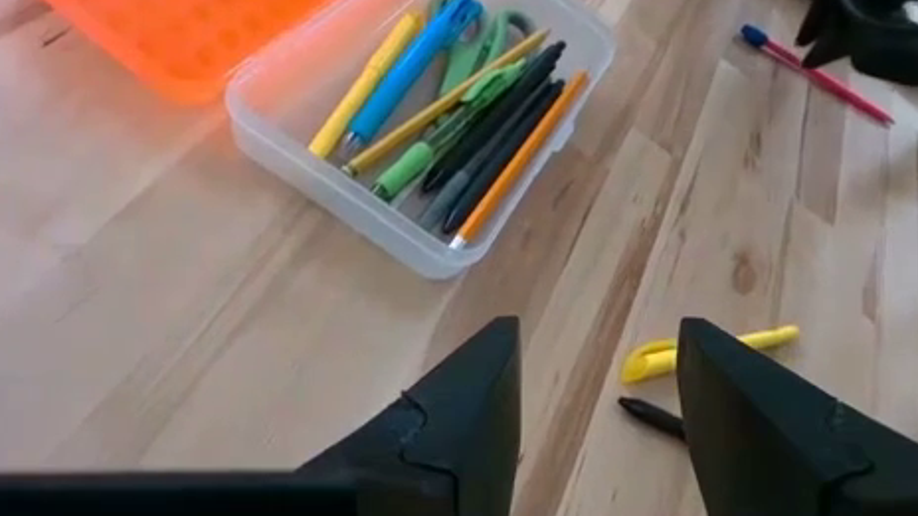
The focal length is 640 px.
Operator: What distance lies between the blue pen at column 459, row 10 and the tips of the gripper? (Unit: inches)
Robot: 12.4
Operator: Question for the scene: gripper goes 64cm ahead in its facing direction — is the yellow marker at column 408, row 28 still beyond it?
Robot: no
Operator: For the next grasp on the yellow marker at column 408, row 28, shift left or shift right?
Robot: left
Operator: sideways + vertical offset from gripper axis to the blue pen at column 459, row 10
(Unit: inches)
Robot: 2.5 left / 2.1 up
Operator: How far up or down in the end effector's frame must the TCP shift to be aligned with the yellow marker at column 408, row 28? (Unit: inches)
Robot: 1.8 up
